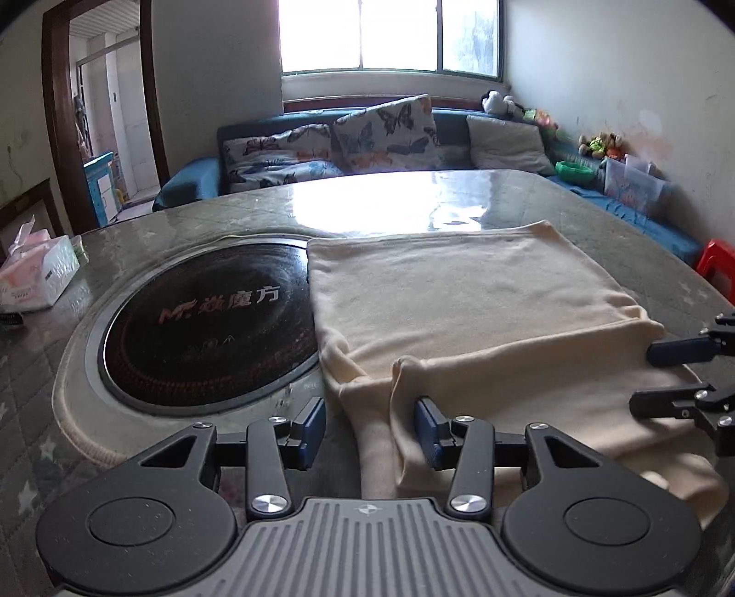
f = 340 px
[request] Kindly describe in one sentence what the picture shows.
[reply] The picture shows black gripper jaws in front of a folded cream cloth item on a table with a round black panel set into it, in a room with a sofa beneath a bright window.
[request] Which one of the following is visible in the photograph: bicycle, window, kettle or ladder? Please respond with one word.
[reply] Window
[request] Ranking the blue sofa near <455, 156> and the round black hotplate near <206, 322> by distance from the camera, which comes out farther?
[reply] The blue sofa
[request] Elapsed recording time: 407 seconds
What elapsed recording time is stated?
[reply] 407 seconds
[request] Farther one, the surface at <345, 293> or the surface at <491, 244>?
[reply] The surface at <491, 244>
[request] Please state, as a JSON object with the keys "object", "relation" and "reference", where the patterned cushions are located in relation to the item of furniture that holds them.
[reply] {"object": "patterned cushions", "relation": "on", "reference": "blue sofa"}
